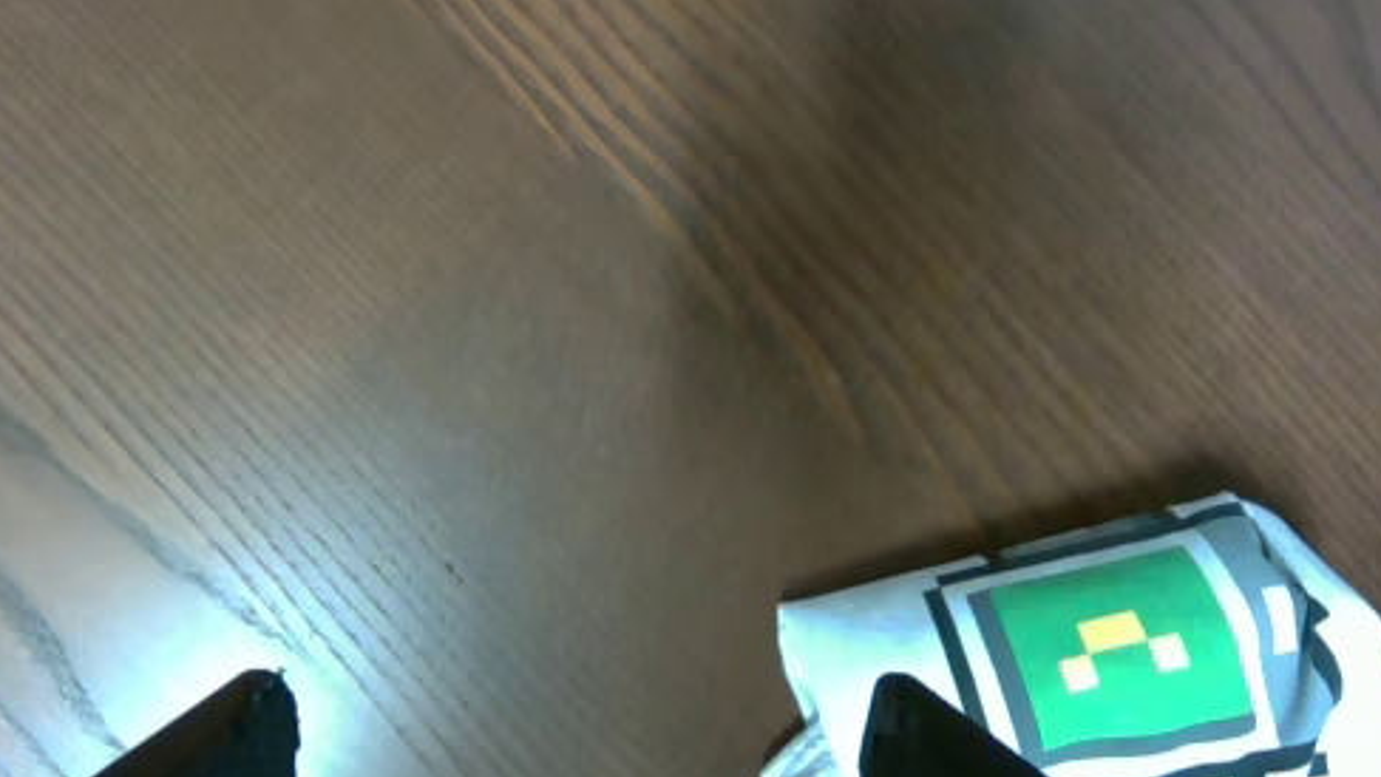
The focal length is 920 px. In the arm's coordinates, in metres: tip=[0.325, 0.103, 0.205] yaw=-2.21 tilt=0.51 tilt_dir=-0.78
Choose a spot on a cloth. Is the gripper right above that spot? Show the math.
Cloth: at (1161, 647)
Going straight down, the gripper lands at: (510, 524)
Error right in the picture ≈ 0.193 m
Error up in the picture ≈ -0.031 m
Picture right, in the arm's axes = (cos(yaw), sin(yaw)) = (cos(-2.21), sin(-2.21)) = (-0.597, -0.803)
Picture up, in the arm's axes = (-sin(yaw), cos(yaw)) = (0.803, -0.597)
Move = error right × picture right + error up × picture up = 0.193 × (-0.597, -0.803) + (-0.031) × (0.803, -0.597) = (-0.140, -0.136) m
New position = tip + move = (0.325, 0.103) + (-0.140, -0.136) = (0.185, -0.033) m
Length of the move = √((-0.140)² + (-0.136)²) = 0.195 m
Lined up (within 0.02 m)? 0.195 ≥ 0.02, so no
